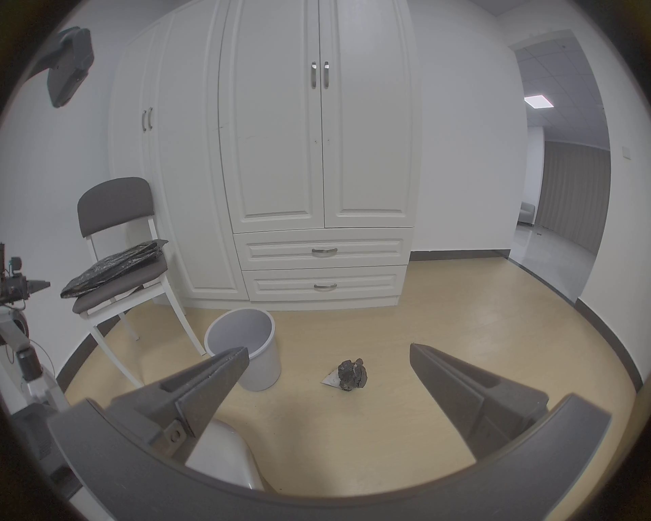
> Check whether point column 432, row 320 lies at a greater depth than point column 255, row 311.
yes
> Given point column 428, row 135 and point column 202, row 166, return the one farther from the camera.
point column 428, row 135
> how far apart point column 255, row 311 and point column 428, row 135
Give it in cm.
150.2 cm
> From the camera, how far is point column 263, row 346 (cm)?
43.9 cm
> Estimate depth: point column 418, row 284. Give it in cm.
111.3 cm
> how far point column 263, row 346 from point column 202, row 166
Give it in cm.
71.5 cm
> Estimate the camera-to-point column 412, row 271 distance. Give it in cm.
127.5 cm
